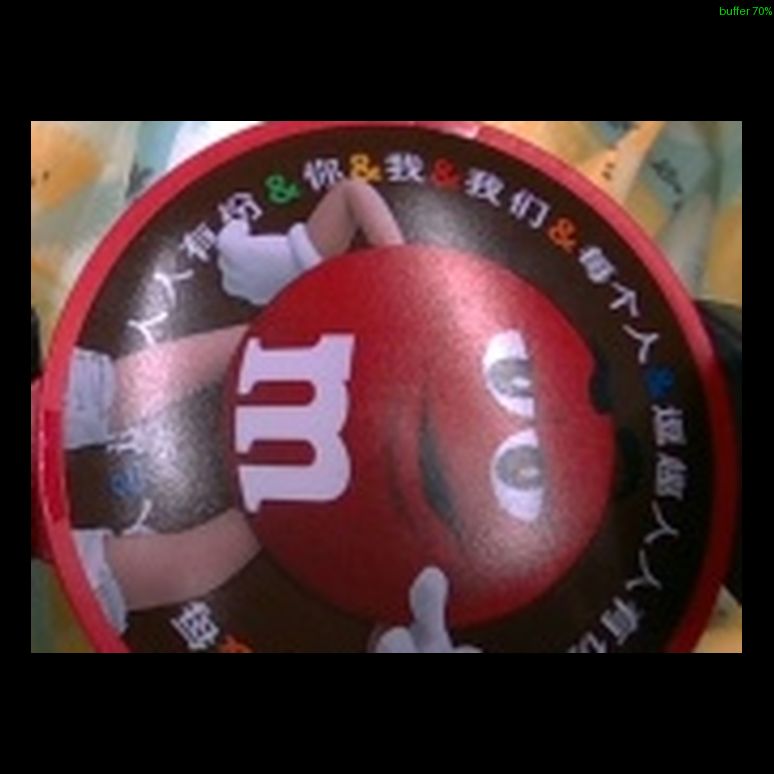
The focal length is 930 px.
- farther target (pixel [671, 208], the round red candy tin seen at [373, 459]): pixel [671, 208]
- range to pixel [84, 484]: 81 mm
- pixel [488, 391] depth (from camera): 89 mm
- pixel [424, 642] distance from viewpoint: 86 mm
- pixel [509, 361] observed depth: 89 mm
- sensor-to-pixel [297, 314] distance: 86 mm
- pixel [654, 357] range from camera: 92 mm
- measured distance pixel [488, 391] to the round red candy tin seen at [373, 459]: 13 mm
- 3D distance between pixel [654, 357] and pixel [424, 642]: 34 mm
